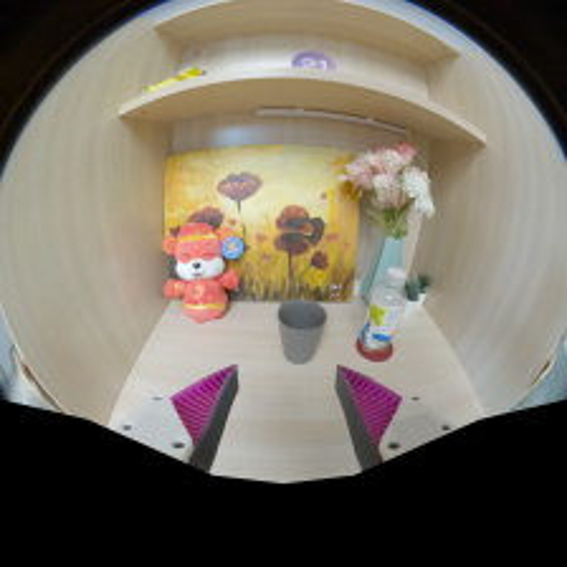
Input: Picture-wise, is the tall bluish vase at x=388, y=251 up or down from the small red coaster at x=370, y=355?
Output: up
Input: Which horizontal direction does the bottle at x=386, y=299 take toward the yellow flower poster at x=294, y=216 in this image, right or left?
Output: left
Input: Against the yellow flower poster at x=294, y=216, is the grey cup at x=302, y=322 down or up in the picture?
Output: down
Input: Relative to the tall bluish vase at x=388, y=251, which way is the yellow flower poster at x=294, y=216 in the photo: right or left?
Output: left
Input: Moving the grey cup at x=302, y=322 toward the tall bluish vase at x=388, y=251: is that a move to the left or to the right in this view?
Output: right
Input: If we moved the small red coaster at x=370, y=355 instead of the camera, which way sideways would it need to go to be horizontally centred in the photo?
Output: left
